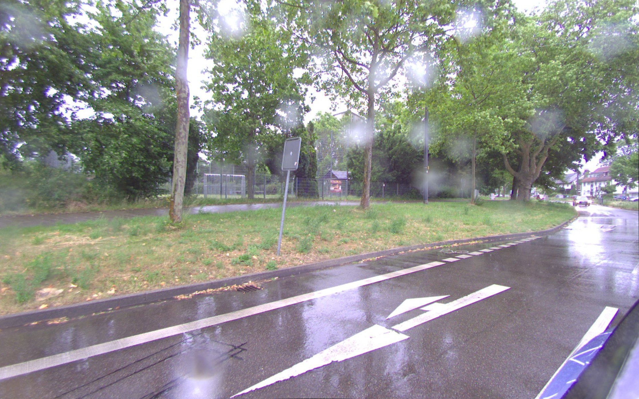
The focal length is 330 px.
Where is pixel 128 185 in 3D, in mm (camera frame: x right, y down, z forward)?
(-8533, -442, 15147)

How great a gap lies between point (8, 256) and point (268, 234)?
462 centimetres

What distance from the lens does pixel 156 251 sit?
20.8 feet

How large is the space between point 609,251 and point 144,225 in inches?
476

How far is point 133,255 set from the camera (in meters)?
6.07

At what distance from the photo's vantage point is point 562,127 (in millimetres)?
27949

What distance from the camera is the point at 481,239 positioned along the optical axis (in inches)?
435

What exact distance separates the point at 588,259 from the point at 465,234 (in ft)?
12.3

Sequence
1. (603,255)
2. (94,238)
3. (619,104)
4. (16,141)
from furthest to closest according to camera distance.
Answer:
1. (619,104)
2. (16,141)
3. (603,255)
4. (94,238)

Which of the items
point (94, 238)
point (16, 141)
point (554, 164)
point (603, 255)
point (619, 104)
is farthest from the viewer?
point (554, 164)

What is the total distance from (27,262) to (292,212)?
26.2ft

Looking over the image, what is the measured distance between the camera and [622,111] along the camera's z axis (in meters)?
22.8

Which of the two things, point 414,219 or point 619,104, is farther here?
point 619,104

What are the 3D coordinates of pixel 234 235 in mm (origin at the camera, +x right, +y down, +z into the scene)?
(-1980, 936, 8061)

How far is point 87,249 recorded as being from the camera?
608 centimetres

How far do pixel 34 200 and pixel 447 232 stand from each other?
568 inches

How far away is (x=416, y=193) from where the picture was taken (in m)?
32.5

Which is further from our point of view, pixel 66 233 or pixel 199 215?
pixel 199 215

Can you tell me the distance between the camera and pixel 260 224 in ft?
31.3

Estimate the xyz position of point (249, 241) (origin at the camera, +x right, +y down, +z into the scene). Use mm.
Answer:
(-1530, 1021, 7643)

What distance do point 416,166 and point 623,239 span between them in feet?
66.7

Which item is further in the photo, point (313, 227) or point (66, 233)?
point (313, 227)

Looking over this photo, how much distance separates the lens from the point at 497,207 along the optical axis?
72.8 ft
